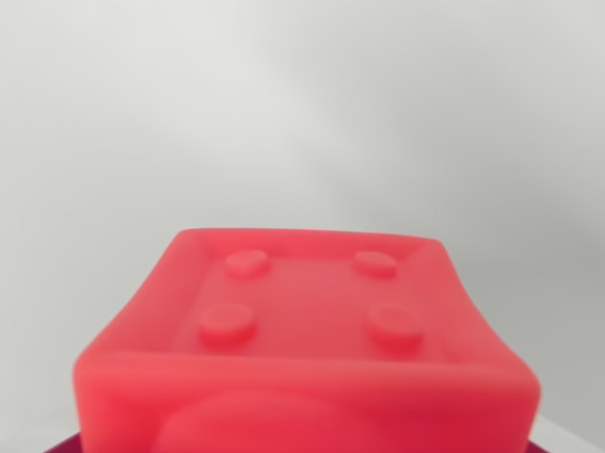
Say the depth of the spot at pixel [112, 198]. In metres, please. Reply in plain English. The camera is separated from the spot at pixel [112, 198] by 0.248 metres.
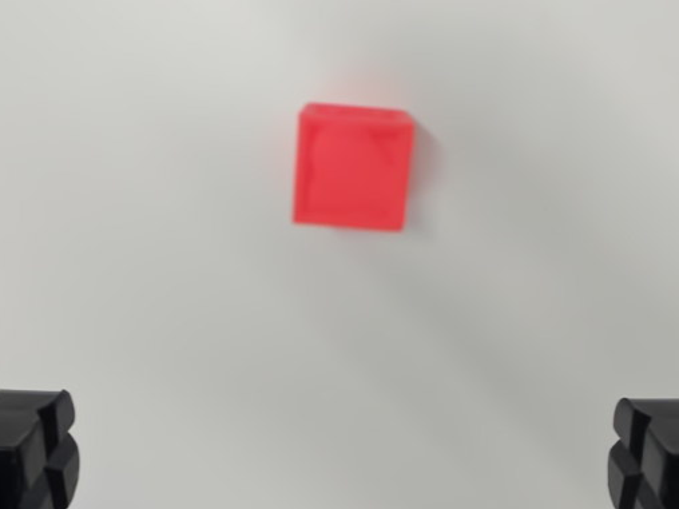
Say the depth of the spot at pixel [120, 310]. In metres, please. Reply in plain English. The camera is separated from the spot at pixel [120, 310] by 0.400 metres.
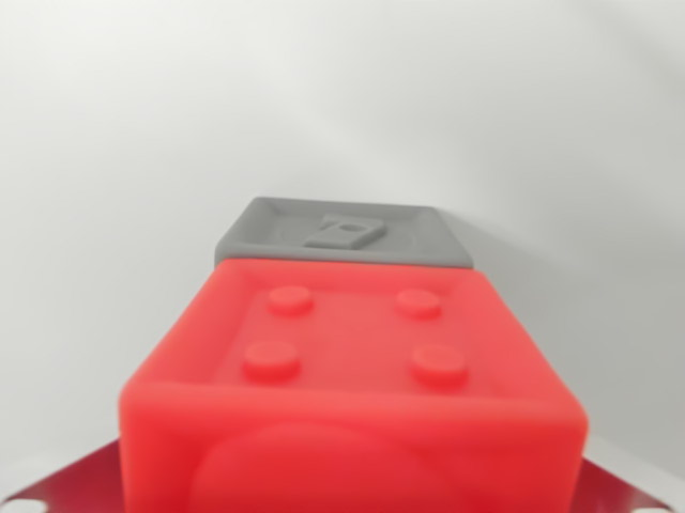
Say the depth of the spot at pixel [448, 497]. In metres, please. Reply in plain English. The camera is separated from the spot at pixel [448, 497] by 0.063 metres.
